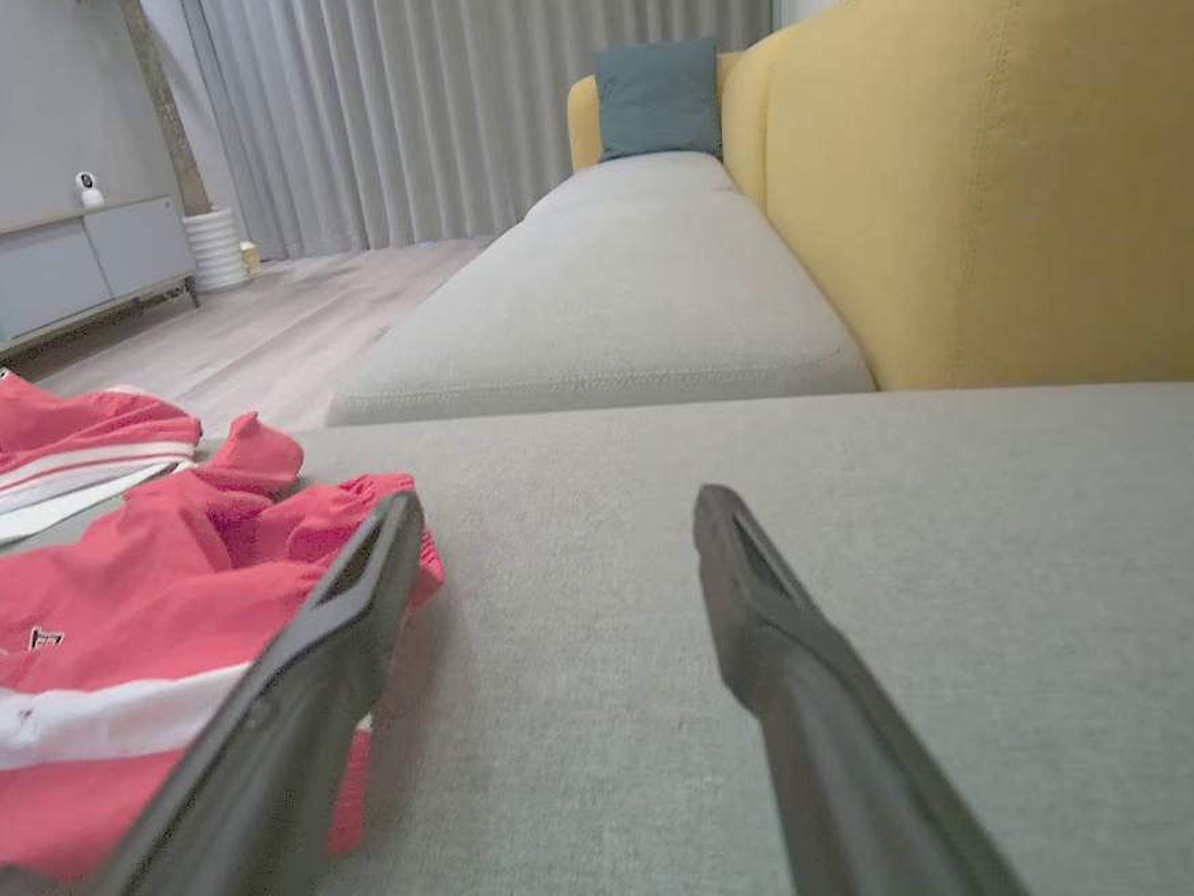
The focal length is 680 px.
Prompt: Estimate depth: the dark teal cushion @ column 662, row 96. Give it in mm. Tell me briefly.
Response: Depth: 2504 mm.

